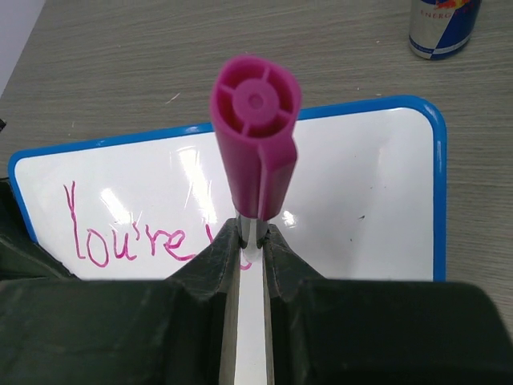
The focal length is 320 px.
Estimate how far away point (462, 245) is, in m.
0.24
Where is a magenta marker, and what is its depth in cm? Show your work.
Location: (255, 136)
Edge pixels: (216, 136), (293, 141)
Size in the image = sqrt((293 - 216)**2 + (141 - 136)**2) = 77 px
Physical size ~ 1.4 cm
Distance = focal length * physical size / size in the image = 320 * 1.4 / 77 = 5.8 cm
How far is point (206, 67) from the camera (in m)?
0.41
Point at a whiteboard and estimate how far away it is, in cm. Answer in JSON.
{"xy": [360, 184], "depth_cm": 16.8}
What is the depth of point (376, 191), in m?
0.17
